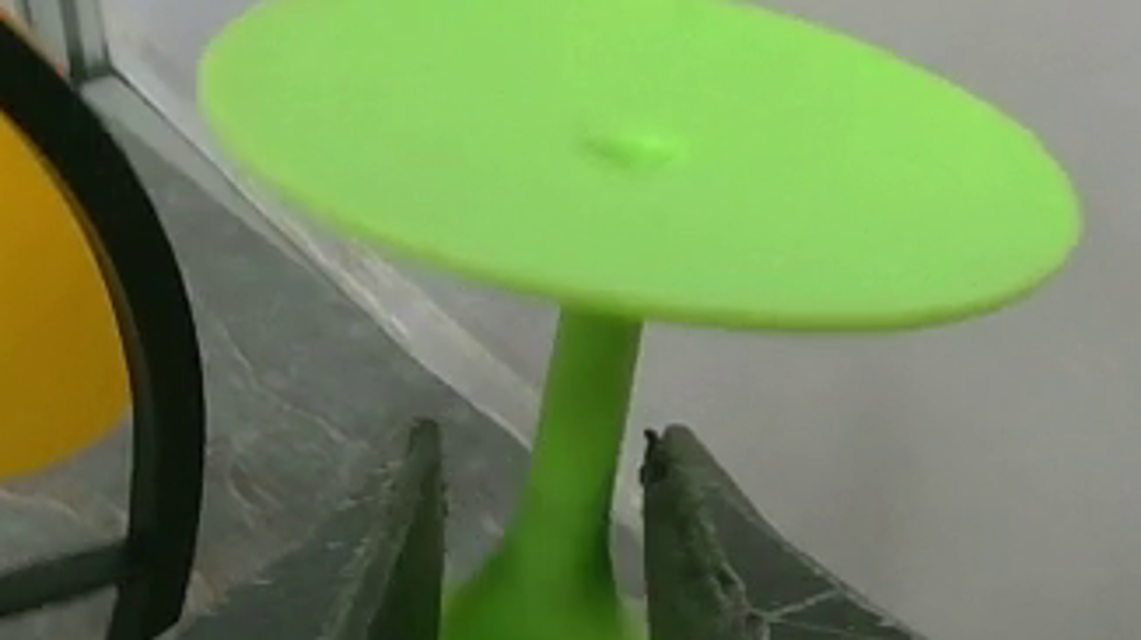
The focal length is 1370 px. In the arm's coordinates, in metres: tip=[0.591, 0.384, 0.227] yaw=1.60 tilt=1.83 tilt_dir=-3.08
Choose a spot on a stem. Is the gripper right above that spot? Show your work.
Stem: pixel (554, 543)
Going straight down, the gripper lands at: (542, 459)
Error right in the image ~ 0.002 m
Error up in the image ~ -0.014 m
Image right, in the arm's axes = (cos(yaw), sin(yaw)) = (cos(1.60), sin(1.60)) = (-0.029, 1.000)
Image up, in the arm's axes = (-sin(yaw), cos(yaw)) = (-1.000, -0.029)
Move = error right * image right + error up * image up = 0.002 * (-0.029, 1.000) + (-0.014) * (-1.000, -0.029) = (0.014, 0.002) m
Target = tip + move = (0.591, 0.384) + (0.014, 0.002) = (0.605, 0.386) m
Length of the move = sqrt(0.014**2 + 0.002**2) = 0.014 m
Lined up (within 0.02 m)? 0.014 < 0.02, so yes
